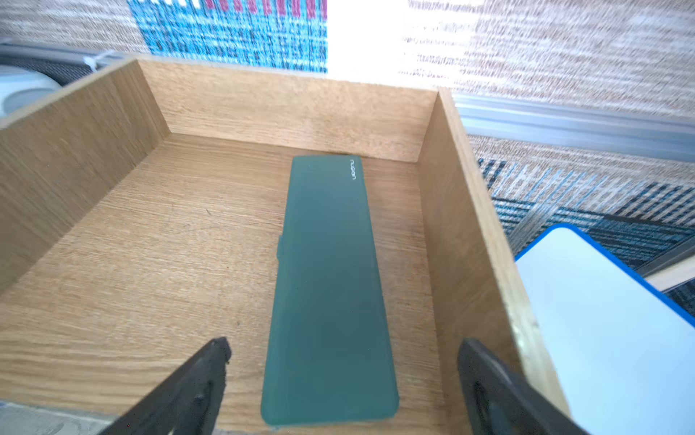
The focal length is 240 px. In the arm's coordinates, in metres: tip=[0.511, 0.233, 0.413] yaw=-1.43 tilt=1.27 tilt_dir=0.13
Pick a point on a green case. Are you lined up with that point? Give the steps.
Green case: pixel (329, 381)
Where the gripper would land if lowered vertically: (339, 386)
Error right in the image ≈ -0.006 m
Error up in the image ≈ 0.003 m
Image right, in the arm's axes = (cos(yaw), sin(yaw)) = (cos(-1.43), sin(-1.43)) = (0.140, -0.990)
Image up, in the arm's axes = (-sin(yaw), cos(yaw)) = (0.990, 0.140)
Move = error right * image right + error up * image up = -0.006 * (0.140, -0.990) + 0.003 * (0.990, 0.140) = (0.002, 0.006) m
Target = tip + move = (0.511, 0.233) + (0.002, 0.006) = (0.513, 0.239) m
Length of the move = sqrt(0.002^2 + 0.006^2) = 0.006 m
Lined up (within 0.02 m)? 0.006 < 0.02, so yes
